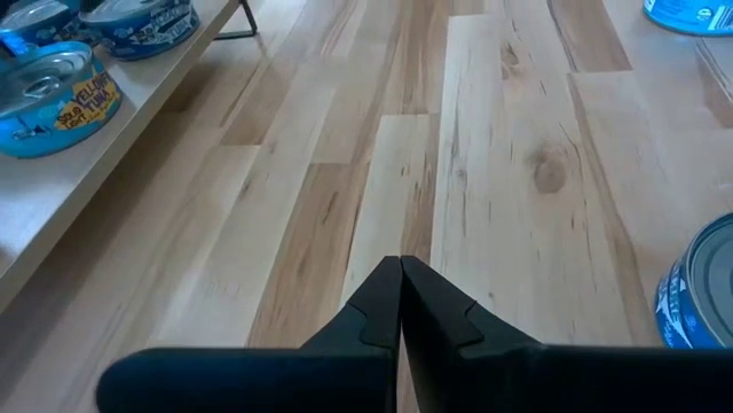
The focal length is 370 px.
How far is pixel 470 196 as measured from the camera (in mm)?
219

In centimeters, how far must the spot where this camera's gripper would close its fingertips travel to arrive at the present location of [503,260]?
10.0

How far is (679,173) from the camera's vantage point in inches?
8.03

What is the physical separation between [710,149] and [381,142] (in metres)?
0.193

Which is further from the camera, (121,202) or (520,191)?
(121,202)

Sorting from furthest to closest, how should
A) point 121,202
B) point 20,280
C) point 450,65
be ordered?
1. point 450,65
2. point 121,202
3. point 20,280

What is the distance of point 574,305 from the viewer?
170 mm

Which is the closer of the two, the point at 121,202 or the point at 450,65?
the point at 121,202

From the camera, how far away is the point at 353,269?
202 mm

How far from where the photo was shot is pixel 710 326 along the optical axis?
0.128 metres

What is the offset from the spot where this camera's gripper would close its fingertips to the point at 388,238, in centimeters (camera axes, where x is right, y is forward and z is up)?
(0.1, 10.2, 0.3)

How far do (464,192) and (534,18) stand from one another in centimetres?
21.1

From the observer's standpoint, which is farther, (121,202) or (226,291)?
(121,202)

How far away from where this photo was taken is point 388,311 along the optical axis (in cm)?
7.1

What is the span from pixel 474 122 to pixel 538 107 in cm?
4.6

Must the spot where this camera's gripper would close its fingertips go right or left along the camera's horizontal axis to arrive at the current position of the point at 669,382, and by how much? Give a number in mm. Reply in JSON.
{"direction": "right", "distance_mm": 19}

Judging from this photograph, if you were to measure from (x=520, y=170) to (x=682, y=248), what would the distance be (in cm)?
8.7

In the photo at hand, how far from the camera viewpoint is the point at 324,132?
279 millimetres

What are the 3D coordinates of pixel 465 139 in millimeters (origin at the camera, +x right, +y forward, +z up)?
(65, 249, 47)

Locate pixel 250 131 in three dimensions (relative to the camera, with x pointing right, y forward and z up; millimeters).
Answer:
(-94, 295, 63)

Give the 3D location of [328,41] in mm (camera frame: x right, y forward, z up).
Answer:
(-40, 363, 165)

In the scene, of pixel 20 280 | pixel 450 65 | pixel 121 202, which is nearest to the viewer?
pixel 20 280

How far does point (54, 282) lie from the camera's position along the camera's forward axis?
232 millimetres

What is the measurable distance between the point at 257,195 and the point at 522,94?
0.201m

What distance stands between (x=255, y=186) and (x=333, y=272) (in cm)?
9.3

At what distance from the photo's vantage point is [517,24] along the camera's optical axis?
327 millimetres

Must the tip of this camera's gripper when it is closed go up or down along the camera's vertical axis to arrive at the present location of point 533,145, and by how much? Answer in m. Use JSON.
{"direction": "up", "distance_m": 0.060}
